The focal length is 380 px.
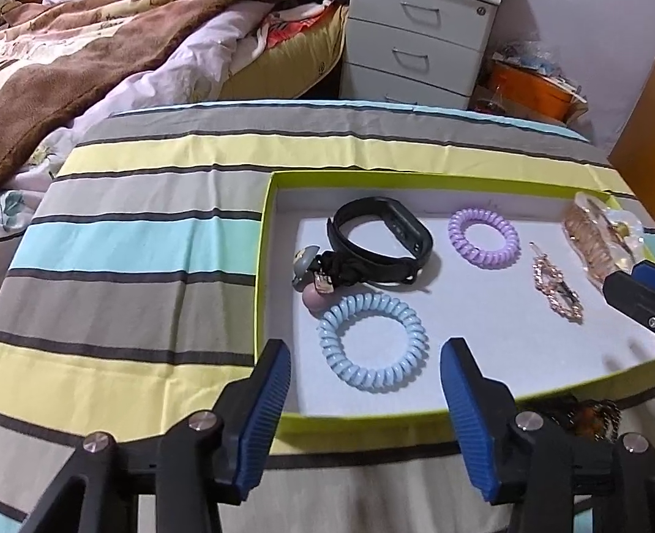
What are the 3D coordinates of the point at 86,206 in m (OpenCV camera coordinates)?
(-0.189, -0.044, 0.248)

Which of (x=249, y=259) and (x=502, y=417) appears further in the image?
(x=249, y=259)

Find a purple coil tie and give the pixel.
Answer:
(483,235)

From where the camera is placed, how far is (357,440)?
6.47 inches

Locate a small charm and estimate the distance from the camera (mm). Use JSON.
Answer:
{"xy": [320, 279], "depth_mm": 199}

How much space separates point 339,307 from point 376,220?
0.079 meters

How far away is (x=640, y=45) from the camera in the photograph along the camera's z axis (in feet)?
2.665

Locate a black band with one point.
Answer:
(385, 243)

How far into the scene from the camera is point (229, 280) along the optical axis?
215 millimetres

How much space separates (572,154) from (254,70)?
652 mm

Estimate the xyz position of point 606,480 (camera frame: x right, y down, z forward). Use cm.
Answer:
(6.1, 5.0, 5.7)

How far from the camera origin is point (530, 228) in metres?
0.258

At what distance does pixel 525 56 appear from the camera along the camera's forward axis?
1.019 metres

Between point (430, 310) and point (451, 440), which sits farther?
point (430, 310)

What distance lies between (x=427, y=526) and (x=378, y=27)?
1054 mm

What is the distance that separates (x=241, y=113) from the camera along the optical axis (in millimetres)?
332

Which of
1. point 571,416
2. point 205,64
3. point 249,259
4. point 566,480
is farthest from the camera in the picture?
point 205,64

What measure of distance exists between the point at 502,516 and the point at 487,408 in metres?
0.113

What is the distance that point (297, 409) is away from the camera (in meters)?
0.171

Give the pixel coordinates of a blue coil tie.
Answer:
[373,341]

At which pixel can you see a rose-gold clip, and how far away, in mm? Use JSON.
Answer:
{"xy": [556, 286], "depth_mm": 221}

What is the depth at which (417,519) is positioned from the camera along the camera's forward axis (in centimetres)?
14.0

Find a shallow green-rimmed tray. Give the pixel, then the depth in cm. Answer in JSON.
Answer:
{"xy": [264, 258], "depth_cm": 19.7}
